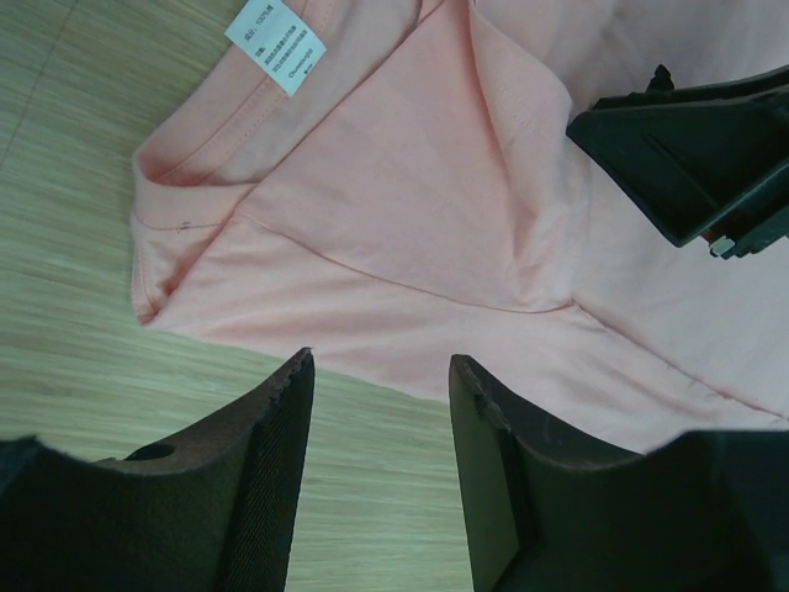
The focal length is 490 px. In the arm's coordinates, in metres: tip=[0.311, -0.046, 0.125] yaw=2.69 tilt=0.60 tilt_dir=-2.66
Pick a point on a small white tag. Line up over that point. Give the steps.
Small white tag: pixel (266, 30)
Spot straight below the gripper: (302, 252)
Error right in the image ≈ -0.011 m
Error up in the image ≈ 0.098 m
Image right, in the arm's axes = (cos(yaw), sin(yaw)) = (cos(2.69), sin(2.69)) = (-0.900, 0.436)
Image up, in the arm's axes = (-sin(yaw), cos(yaw)) = (-0.436, -0.900)
Move = error right × image right + error up × image up = -0.011 × (-0.900, 0.436) + 0.098 × (-0.436, -0.900) = (-0.033, -0.093) m
Goal = tip + move = (0.311, -0.046) + (-0.033, -0.093) = (0.278, -0.139) m
Distance to move = √((-0.033)² + (-0.093)²) = 0.099 m
Lined up before the move (within 0.02 m)? 0.099 ≥ 0.02, so no
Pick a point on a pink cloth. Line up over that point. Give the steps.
Pink cloth: pixel (401, 216)
Spot straight below the gripper: (302, 252)
Error right in the image ≈ 0.053 m
Error up in the image ≈ 0.015 m
Image right, in the arm's axes = (cos(yaw), sin(yaw)) = (cos(2.69), sin(2.69)) = (-0.900, 0.436)
Image up, in the arm's axes = (-sin(yaw), cos(yaw)) = (-0.436, -0.900)
Move = error right × image right + error up × image up = 0.053 × (-0.900, 0.436) + 0.015 × (-0.436, -0.900) = (-0.054, 0.010) m
Goal = tip + move = (0.311, -0.046) + (-0.054, 0.010) = (0.257, -0.036) m
Distance to move = √((-0.054)² + 0.010²) = 0.055 m
Lined up before the move (within 0.02 m)? 0.055 ≥ 0.02, so no
